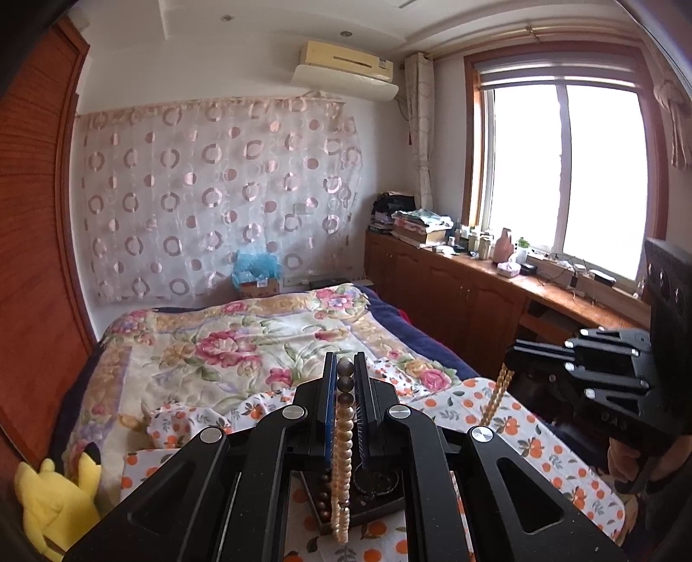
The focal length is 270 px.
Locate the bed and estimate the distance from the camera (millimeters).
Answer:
(216, 337), 1063 millimeters

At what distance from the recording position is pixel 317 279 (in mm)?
2224

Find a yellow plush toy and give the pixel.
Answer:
(56, 502)

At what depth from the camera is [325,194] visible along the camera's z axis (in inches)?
79.32

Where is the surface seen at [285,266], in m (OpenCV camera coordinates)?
(-0.482, -0.226, 2.099)

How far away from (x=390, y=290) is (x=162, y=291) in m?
1.816

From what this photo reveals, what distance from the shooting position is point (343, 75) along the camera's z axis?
1517 millimetres

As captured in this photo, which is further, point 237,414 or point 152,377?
point 152,377

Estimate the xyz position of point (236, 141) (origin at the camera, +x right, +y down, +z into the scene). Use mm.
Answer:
(-779, -1096, 1563)

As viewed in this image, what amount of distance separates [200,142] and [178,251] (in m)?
0.812

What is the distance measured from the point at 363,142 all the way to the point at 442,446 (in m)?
2.353

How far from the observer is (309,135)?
1.778 m

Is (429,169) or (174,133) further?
(429,169)

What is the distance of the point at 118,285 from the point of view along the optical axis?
4.819 feet

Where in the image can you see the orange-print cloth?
[541,445]

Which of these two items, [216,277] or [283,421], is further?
[216,277]

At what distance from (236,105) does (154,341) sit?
5.417 feet

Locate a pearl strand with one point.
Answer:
(341, 467)

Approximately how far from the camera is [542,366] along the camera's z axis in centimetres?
13.3

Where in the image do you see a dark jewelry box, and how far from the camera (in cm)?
[372, 497], 26.0 cm

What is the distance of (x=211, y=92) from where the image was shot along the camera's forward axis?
132.8 cm

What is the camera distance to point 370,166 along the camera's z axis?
210.4 centimetres
